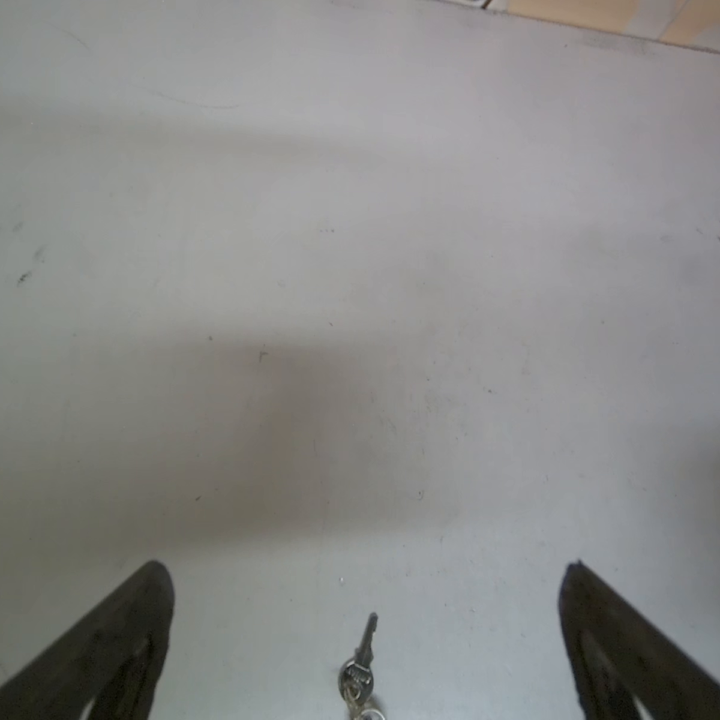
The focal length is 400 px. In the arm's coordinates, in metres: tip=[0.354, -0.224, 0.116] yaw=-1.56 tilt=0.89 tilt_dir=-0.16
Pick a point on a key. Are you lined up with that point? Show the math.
Key: at (357, 681)
Going straight down, the gripper lands at: (317, 570)
Error right in the image ≈ 0.020 m
Error up in the image ≈ -0.041 m
Image right, in the arm's axes = (cos(yaw), sin(yaw)) = (cos(-1.56), sin(-1.56)) = (0.011, -1.000)
Image up, in the arm's axes = (-sin(yaw), cos(yaw)) = (1.000, 0.011)
Move = error right × image right + error up × image up = 0.020 × (0.011, -1.000) + (-0.041) × (1.000, 0.011) = (-0.041, -0.020) m
Goal = tip + move = (0.354, -0.224) + (-0.041, -0.020) = (0.313, -0.244) m
Length of the move = √((-0.041)² + (-0.020)²) = 0.046 m
Lined up (within 0.02 m)? 0.046 ≥ 0.02, so no
